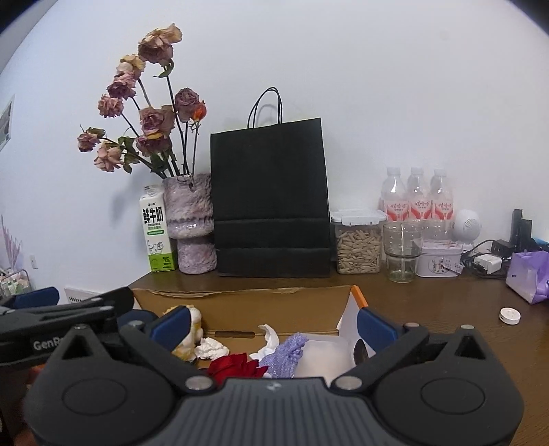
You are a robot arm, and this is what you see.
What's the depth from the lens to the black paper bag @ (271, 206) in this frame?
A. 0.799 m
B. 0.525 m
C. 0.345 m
B. 0.525 m

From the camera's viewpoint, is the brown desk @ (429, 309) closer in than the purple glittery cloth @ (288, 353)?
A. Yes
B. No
B. No

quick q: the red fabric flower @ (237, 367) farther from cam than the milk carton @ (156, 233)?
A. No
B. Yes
A. No

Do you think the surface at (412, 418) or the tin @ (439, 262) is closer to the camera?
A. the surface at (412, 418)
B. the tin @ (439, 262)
A. the surface at (412, 418)

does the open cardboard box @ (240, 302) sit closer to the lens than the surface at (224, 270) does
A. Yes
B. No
A. Yes

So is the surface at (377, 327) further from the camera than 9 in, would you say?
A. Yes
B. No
B. No

